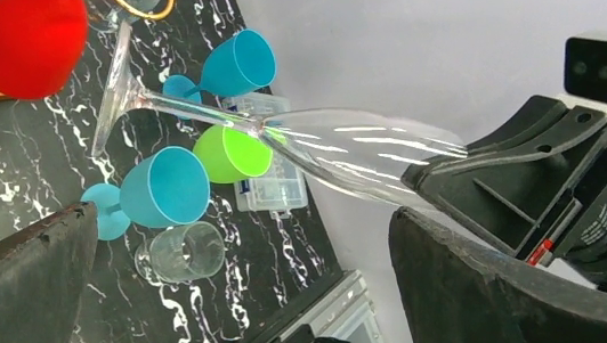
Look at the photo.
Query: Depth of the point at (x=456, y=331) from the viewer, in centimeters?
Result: The range from the camera to the point at (x=456, y=331) is 10.7 cm.
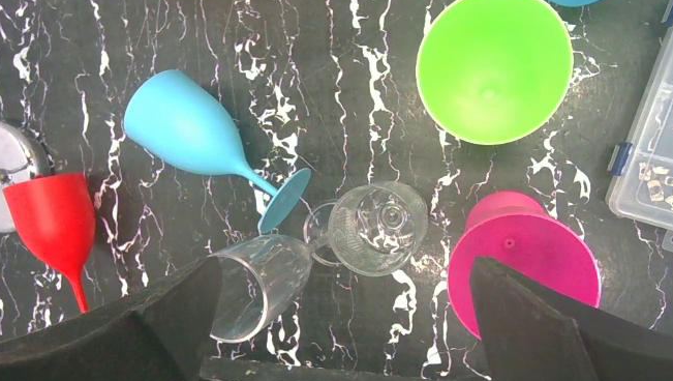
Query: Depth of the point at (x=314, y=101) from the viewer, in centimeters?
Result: The range from the camera to the point at (x=314, y=101) is 45.3 cm.
